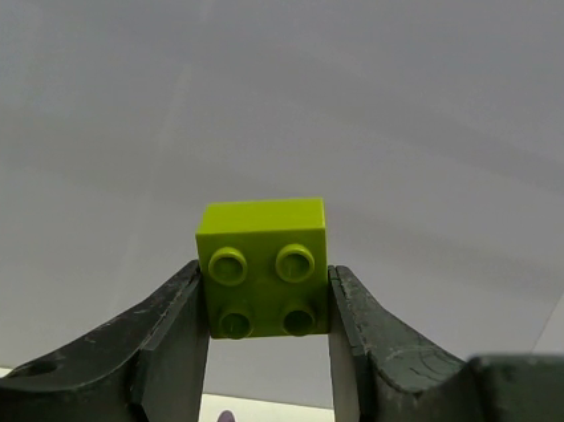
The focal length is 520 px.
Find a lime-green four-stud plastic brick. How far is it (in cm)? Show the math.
Position in the image: (262, 248)
Opposite edges: (259, 202), (265, 336)
Apparent span = √((265 − 259)² + (336 − 202)²) = 134 px
Physical span ≈ 3.5 cm
Depth = focal length × physical span ÷ apparent span = 520 × 3.5 ÷ 134 = 13.6 cm
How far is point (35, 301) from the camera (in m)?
0.73
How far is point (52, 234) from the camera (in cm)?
71.0
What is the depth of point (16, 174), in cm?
67.2
